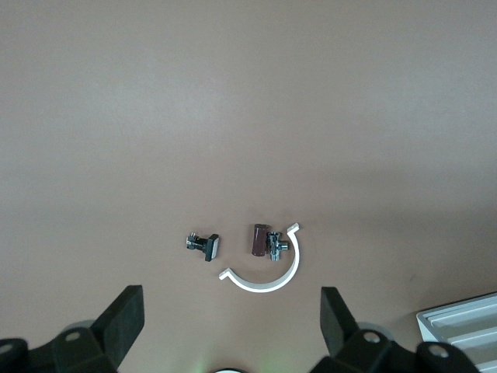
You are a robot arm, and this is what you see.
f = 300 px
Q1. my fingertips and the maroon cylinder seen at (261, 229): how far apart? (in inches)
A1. 17.3

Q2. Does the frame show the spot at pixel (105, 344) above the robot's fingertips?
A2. no

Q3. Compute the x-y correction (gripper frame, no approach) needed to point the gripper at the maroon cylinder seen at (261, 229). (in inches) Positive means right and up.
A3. 1.2, -2.2

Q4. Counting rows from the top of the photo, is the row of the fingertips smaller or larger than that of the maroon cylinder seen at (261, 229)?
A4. larger

